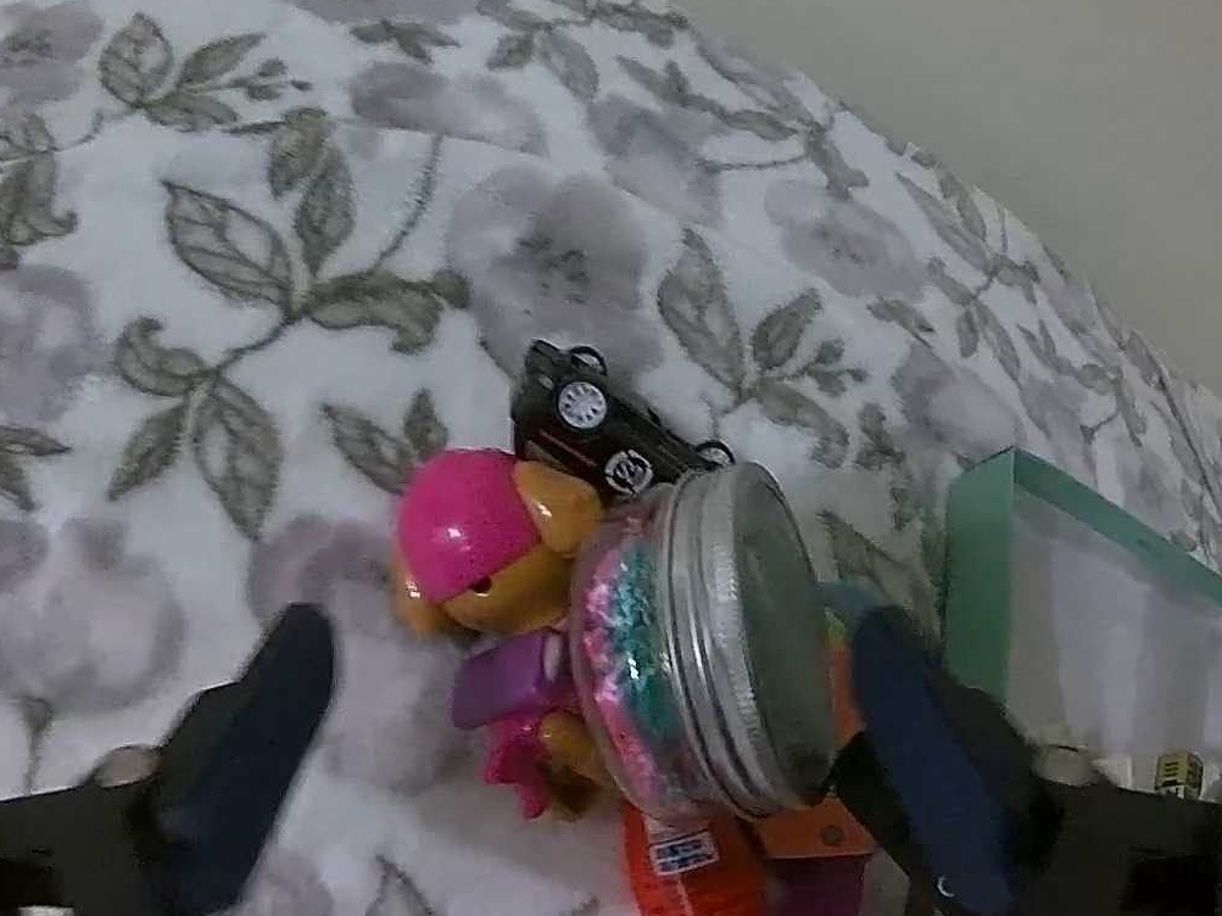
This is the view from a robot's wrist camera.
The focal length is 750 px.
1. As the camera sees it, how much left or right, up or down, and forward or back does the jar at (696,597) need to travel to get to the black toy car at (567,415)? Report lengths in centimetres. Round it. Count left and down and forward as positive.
[2, -3, 5]
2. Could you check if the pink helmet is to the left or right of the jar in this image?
left
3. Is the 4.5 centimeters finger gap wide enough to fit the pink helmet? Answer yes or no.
yes
